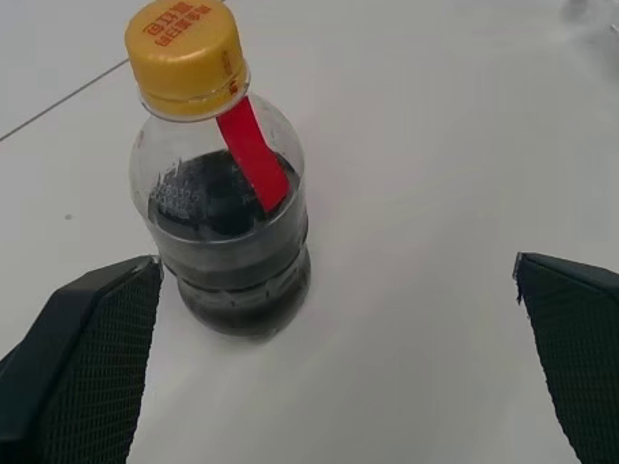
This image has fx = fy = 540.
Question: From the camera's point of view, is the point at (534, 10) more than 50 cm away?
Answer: no

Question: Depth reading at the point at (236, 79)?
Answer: 13.1 cm

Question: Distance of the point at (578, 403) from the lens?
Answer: 8.4 cm

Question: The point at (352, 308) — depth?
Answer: 24.5 cm

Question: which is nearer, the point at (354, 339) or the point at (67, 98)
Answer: the point at (354, 339)

